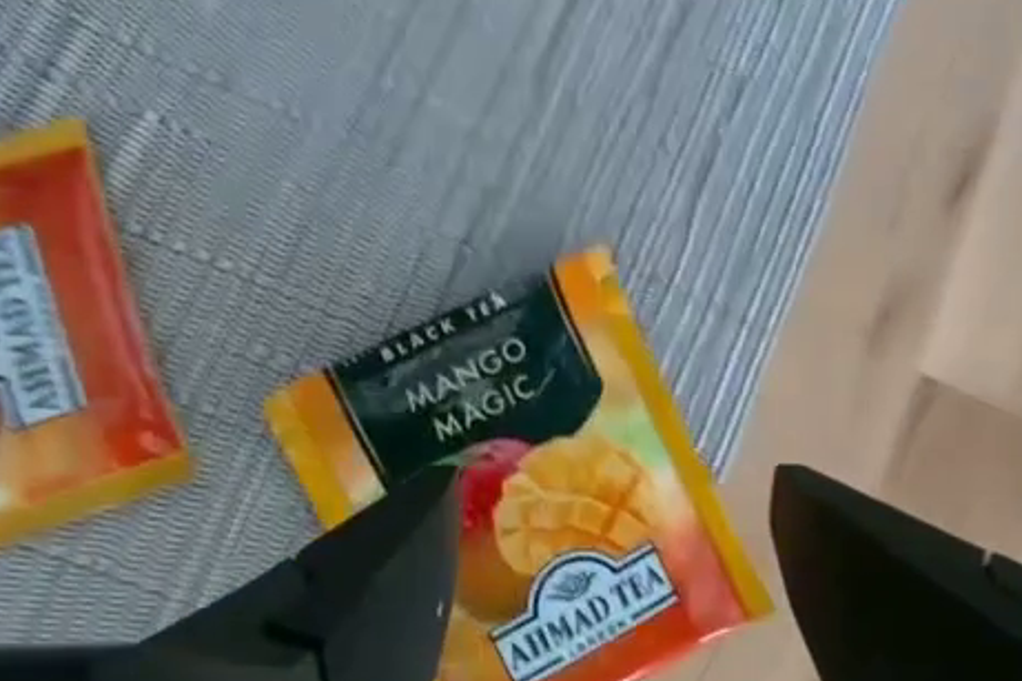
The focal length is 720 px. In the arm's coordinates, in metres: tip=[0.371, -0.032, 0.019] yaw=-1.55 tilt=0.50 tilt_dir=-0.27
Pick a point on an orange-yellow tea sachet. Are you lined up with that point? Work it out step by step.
Orange-yellow tea sachet: pixel (511, 398)
Where the gripper would land: (599, 487)
Error right in the image: about -0.017 m
Error up in the image: about 0.016 m
Image right, in the arm's axes = (cos(yaw), sin(yaw)) = (cos(-1.55), sin(-1.55)) = (0.021, -1.000)
Image up, in the arm's axes = (-sin(yaw), cos(yaw)) = (1.000, 0.021)
Move = error right * image right + error up * image up = -0.017 * (0.021, -1.000) + 0.016 * (1.000, 0.021) = (0.016, 0.017) m
New position = tip + move = (0.371, -0.032) + (0.016, 0.017) = (0.387, -0.015) m
Distance to move = sqrt(0.016^2 + 0.017^2) = 0.023 m
Lined up (within 0.02 m)? 0.023 >= 0.02, so no
